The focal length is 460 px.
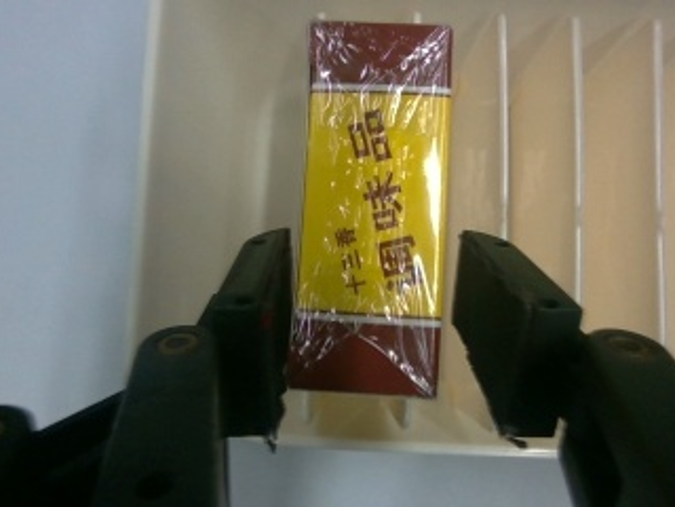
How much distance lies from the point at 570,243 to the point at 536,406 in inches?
5.17

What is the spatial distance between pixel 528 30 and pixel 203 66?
12.8 cm

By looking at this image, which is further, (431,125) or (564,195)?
(564,195)

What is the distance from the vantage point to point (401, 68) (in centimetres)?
10.2

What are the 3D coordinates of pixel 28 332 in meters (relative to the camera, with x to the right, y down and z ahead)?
(-0.138, 0.035, 0.201)

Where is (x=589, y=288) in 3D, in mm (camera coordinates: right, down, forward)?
(104, 14, 188)

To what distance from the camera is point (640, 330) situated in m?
0.183

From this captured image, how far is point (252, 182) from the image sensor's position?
0.197 meters

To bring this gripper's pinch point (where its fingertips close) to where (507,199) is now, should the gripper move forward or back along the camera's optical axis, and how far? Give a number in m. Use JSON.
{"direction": "forward", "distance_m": 0.078}

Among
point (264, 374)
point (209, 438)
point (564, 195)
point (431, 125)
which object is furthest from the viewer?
point (564, 195)

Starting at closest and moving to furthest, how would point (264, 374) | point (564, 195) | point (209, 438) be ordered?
point (209, 438), point (264, 374), point (564, 195)

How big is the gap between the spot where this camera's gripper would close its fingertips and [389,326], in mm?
15

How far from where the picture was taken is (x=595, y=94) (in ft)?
0.583

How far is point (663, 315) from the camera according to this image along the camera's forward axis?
179 mm

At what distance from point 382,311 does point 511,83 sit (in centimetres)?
11.8

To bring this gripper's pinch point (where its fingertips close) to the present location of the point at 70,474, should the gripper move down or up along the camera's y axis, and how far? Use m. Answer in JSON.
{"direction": "down", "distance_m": 0.023}

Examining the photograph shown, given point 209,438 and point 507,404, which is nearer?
point 209,438

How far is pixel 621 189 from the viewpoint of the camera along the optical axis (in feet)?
0.611

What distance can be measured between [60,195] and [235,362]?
17.4 centimetres

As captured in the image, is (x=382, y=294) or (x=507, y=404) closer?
(x=507, y=404)

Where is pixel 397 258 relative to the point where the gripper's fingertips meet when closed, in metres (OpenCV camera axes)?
(0.006, -0.005, 0.000)

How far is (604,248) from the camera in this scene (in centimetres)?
18.9

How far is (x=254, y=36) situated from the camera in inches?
8.07

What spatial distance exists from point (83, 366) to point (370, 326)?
147 mm

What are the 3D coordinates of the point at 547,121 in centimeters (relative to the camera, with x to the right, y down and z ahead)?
(8.6, -5.4, 18.6)

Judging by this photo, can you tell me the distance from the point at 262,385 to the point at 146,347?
0.82 inches

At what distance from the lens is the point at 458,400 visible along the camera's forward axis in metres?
0.185
